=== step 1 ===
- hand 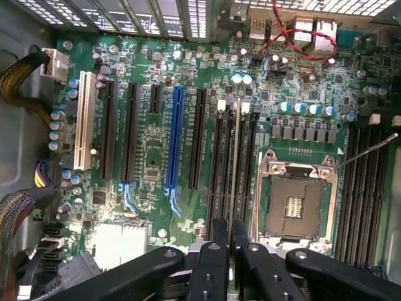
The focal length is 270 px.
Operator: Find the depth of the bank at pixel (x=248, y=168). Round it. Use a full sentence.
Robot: The estimated depth of the bank at pixel (x=248, y=168) from the camera is 25cm.
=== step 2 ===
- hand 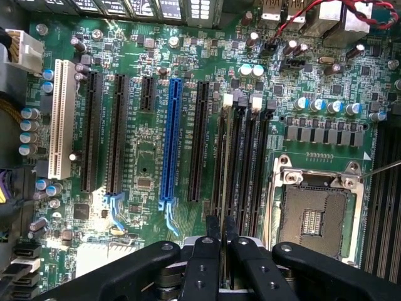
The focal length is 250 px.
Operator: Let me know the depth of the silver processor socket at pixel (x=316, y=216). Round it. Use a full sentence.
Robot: Relative to the camera, the silver processor socket at pixel (x=316, y=216) sits at a depth of 19cm.
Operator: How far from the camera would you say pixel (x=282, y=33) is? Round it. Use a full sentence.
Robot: The estimated depth of pixel (x=282, y=33) from the camera is 19cm.
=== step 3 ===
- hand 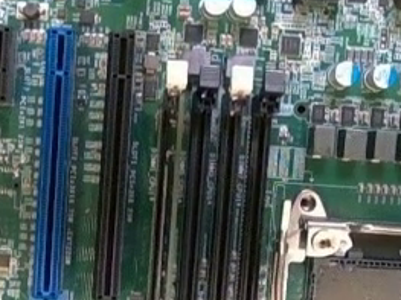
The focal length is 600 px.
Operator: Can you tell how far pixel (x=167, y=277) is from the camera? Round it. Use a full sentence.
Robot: The z-distance from the camera to pixel (x=167, y=277) is 21cm.
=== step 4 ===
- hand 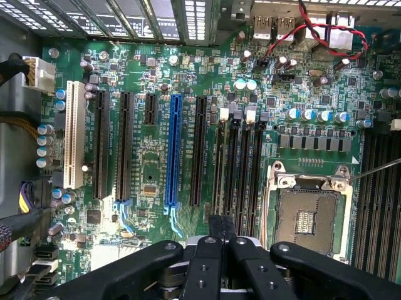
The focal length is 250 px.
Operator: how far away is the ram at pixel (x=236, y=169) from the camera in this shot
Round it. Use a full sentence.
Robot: The ram at pixel (x=236, y=169) has a depth from the camera of 21cm.
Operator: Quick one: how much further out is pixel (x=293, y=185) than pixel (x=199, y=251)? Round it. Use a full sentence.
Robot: The distance from the camera to pixel (x=293, y=185) exceeds that to pixel (x=199, y=251) by 10cm.
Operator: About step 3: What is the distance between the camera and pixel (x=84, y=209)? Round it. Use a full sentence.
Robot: Along the camera's viewing axis, pixel (x=84, y=209) is 20cm out.
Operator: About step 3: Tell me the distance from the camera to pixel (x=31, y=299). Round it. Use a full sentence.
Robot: The camera is separated from pixel (x=31, y=299) by 19cm.
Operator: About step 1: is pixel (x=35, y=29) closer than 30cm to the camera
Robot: yep
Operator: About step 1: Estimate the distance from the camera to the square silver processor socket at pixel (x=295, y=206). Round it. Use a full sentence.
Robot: The z-distance from the camera to the square silver processor socket at pixel (x=295, y=206) is 25cm.
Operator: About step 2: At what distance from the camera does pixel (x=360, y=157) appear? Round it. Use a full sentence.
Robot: The z-distance from the camera to pixel (x=360, y=157) is 19cm.
